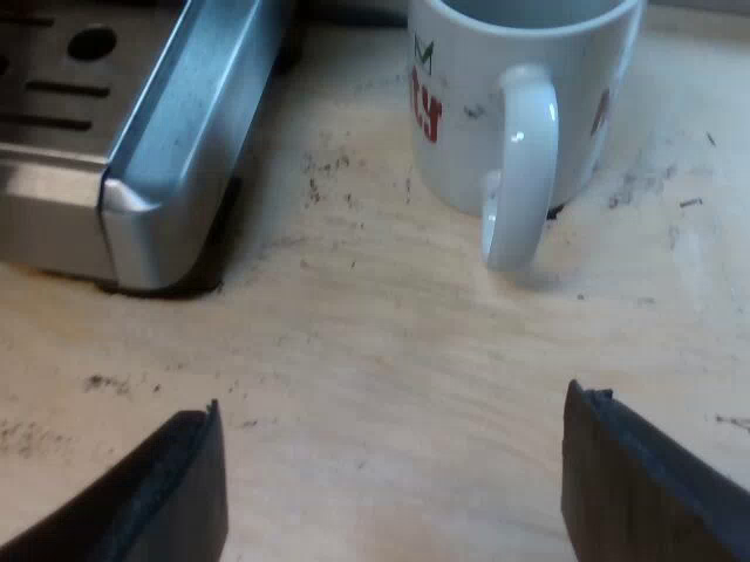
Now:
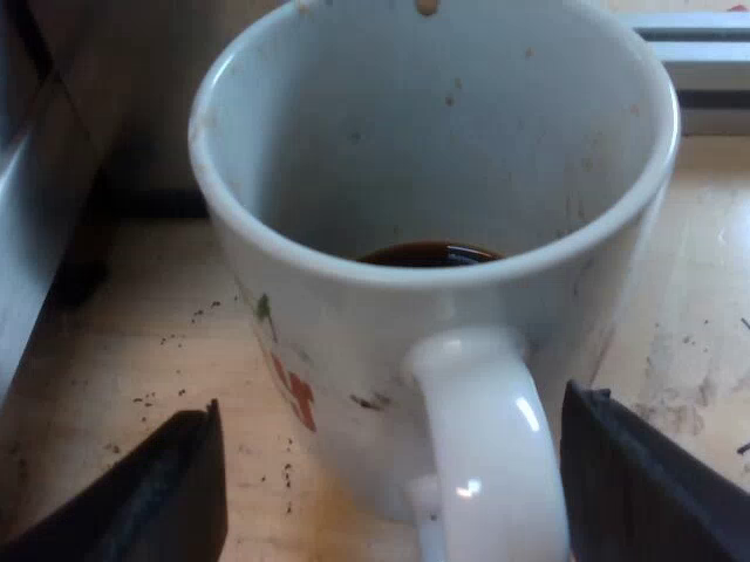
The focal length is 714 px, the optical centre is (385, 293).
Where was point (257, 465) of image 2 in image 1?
[390, 176]
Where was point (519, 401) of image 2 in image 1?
[547, 100]
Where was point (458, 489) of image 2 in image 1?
[512, 137]
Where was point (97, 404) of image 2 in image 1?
[297, 132]
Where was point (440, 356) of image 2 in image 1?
[513, 78]
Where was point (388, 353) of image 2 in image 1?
[488, 77]
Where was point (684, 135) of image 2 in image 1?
[708, 12]
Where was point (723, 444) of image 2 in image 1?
[672, 200]
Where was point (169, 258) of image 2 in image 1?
[341, 52]
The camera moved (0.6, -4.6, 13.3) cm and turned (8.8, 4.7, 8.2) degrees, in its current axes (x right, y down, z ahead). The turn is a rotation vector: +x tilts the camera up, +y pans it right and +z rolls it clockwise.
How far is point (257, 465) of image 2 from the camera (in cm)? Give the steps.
In image 1: (390, 176)
Lens distortion: small
Corrected for the turn = (390, 176) rotated by (-8.8, -4.7, -8.2) degrees = (323, 291)
Shift in y = 291 − 465 = -174 px
Pixels from centre = 291 − 293 = -2 px
Depth = (focal length × move down − pixels from centre × move ahead) ÷ shift = (714 × (-4.6) − (-2) × 13.3) ÷ (-174) = (-3284.4 − (-26.6)) ÷ (-174) = -3257.8 ÷ (-174) = 18.7 cm
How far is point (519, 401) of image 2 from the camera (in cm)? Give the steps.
In image 1: (547, 100)
Lens distortion: small
Corrected for the turn = (547, 100) rotated by (-8.8, -4.7, -8.2) degrees = (462, 199)
Shift in y = 199 − 401 = -202 px
Pixels from centre = 199 − 293 = -94 px
Depth = (focal length × move down − pixels from centre × move ahead) ÷ shift = (714 × (-4.6) − (-94) × 13.3) ÷ (-202) = (-3284.4 − (-1250.2)) ÷ (-202) = -2034.2 ÷ (-202) = 10.1 cm
